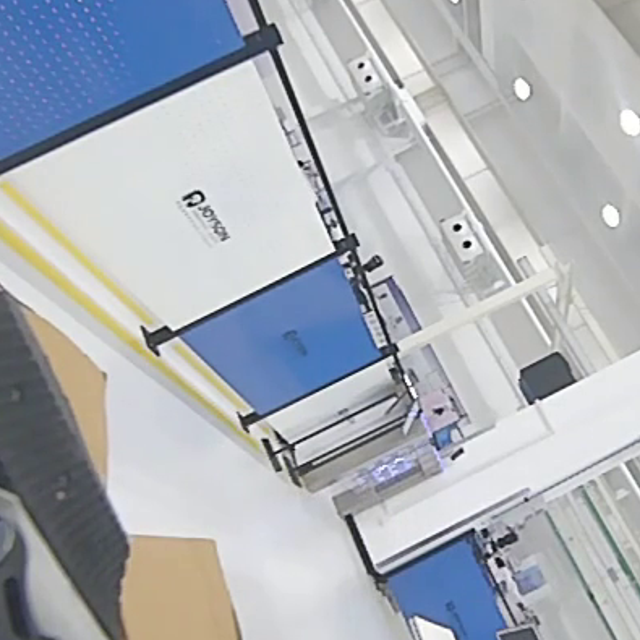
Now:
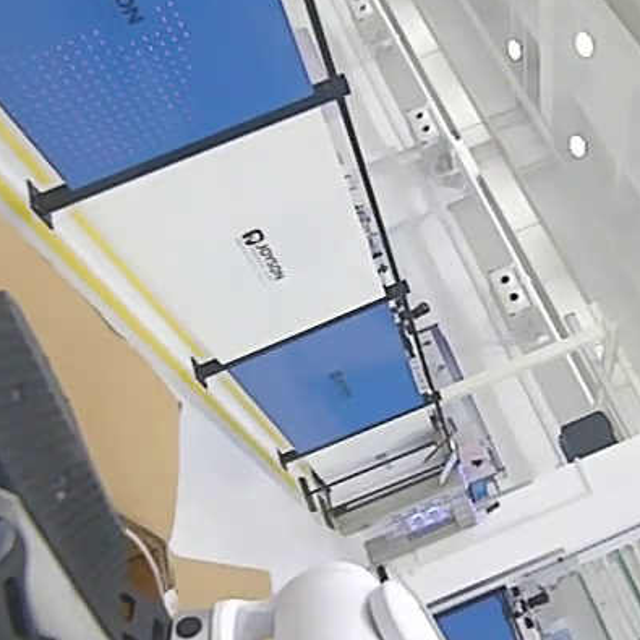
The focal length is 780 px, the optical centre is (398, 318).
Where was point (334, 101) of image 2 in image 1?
[266, 53]
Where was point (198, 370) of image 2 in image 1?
[149, 338]
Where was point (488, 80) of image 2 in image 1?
[428, 25]
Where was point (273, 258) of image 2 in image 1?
[216, 219]
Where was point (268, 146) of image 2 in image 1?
[202, 103]
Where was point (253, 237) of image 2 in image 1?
[194, 198]
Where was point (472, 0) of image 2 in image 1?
out of view
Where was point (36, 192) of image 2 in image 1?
out of view
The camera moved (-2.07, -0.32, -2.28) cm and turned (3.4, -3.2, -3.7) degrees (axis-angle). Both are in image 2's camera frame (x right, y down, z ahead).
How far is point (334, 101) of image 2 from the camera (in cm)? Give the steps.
Same point in image 1: (266, 53)
Lens distortion: small
Corrected for the turn = (266, 53) rotated by (-3.4, 3.2, 3.7) degrees = (328, 99)
Parallax in x = 328 − 334 = -6 px, too small to triangulate
Depth ≈ 274.5 cm
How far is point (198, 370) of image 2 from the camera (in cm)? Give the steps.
Same point in image 1: (149, 338)
Lens distortion: small
Corrected for the turn = (149, 338) rotated by (-3.4, 3.2, 3.7) degrees = (193, 369)
Parallax in x = 193 − 198 = -5 px, too small to triangulate
Depth ≈ 369.5 cm
